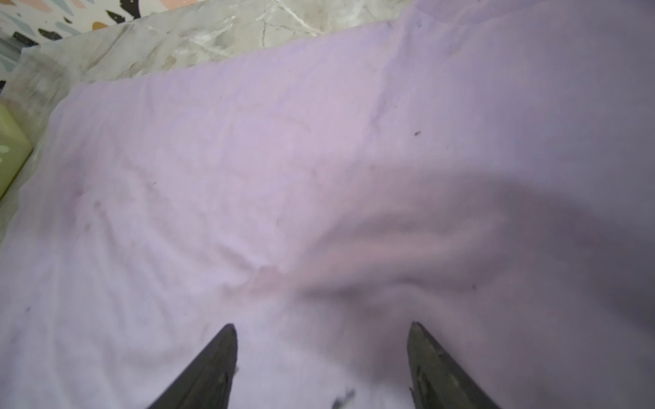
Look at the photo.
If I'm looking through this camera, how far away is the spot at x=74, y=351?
184mm
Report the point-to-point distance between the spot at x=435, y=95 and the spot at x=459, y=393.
129mm
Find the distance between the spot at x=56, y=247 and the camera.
229mm
